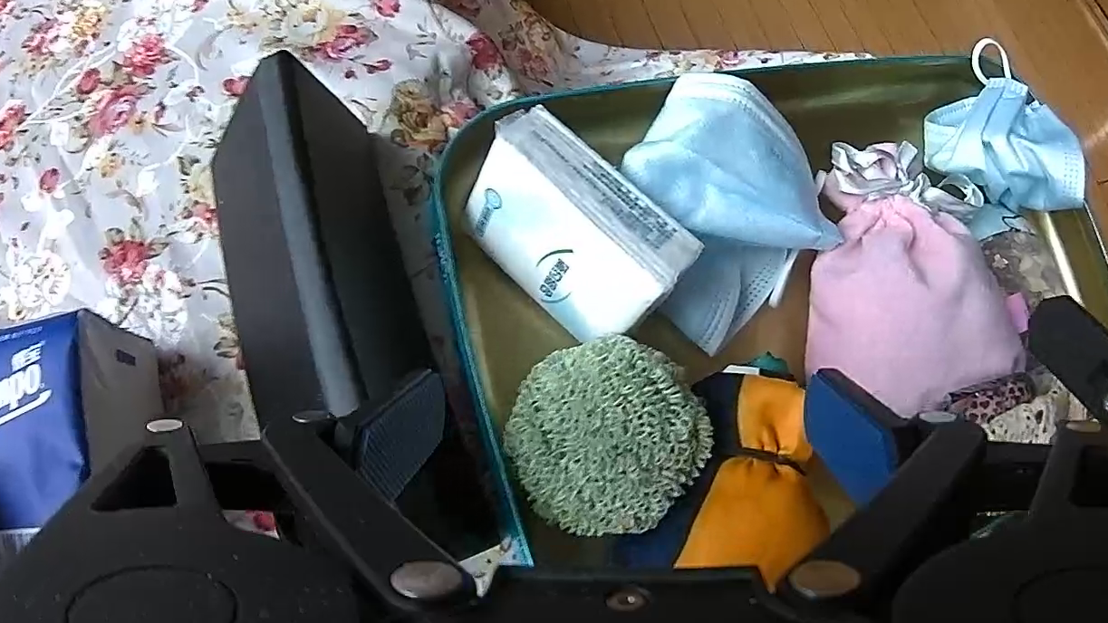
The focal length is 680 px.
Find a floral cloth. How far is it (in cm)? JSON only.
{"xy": [81, 47], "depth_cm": 24.2}
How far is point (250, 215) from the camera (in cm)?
18.7
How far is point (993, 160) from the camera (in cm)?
25.4
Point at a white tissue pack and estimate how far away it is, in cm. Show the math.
Position in the image: (554, 215)
Edges: (486, 158), (655, 305)
Apparent size = sqrt((655 - 486)^2 + (305 - 158)^2) = 224 px
True size: about 6.9 cm
Depth = focal length * true size / apparent size = 680 * 6.9 / 224 = 20.9 cm
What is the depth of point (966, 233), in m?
0.231
